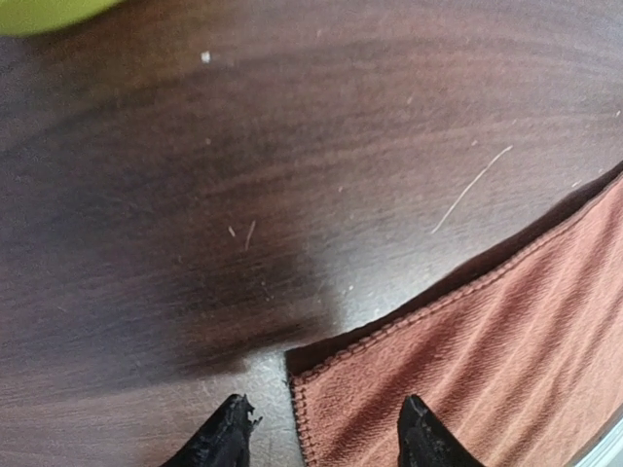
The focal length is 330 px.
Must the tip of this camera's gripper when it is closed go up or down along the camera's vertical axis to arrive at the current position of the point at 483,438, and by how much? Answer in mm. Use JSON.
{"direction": "down", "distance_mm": 64}

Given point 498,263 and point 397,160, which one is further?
point 498,263

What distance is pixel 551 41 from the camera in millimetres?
119

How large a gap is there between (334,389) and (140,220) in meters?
0.093

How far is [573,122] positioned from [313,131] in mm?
144

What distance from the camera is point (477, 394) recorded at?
0.455ft

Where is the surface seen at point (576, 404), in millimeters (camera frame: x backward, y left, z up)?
(-192, -214, -134)

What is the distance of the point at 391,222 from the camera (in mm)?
112

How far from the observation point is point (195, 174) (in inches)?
3.64

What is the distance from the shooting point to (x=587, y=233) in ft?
0.478

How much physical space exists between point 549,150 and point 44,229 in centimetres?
21.1

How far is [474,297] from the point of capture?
0.418 feet

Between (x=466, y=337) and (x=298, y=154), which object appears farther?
(x=466, y=337)

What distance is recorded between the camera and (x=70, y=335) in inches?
3.53

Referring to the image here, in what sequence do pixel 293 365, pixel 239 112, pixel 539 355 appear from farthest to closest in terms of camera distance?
pixel 539 355 > pixel 293 365 > pixel 239 112

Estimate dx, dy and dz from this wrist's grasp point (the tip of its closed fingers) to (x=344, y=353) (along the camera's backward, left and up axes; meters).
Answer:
(-0.024, -0.008, 0.012)

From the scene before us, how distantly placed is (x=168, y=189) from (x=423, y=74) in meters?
0.096

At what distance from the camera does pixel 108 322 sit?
0.093 metres

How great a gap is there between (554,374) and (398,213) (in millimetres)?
169

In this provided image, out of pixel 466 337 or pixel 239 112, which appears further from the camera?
pixel 466 337

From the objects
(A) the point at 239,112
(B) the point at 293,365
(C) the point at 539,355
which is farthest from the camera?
(C) the point at 539,355

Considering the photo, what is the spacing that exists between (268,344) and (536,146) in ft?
0.475

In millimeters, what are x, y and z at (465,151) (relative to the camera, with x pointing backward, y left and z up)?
(-115, -57, 36)

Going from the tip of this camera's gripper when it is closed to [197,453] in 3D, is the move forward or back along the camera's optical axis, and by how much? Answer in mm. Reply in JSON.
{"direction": "back", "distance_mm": 34}

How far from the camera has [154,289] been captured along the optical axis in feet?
0.313

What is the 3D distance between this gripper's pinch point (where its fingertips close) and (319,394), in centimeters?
2.5

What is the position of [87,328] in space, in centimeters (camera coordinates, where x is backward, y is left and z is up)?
(-9.1, 8.0, -2.9)
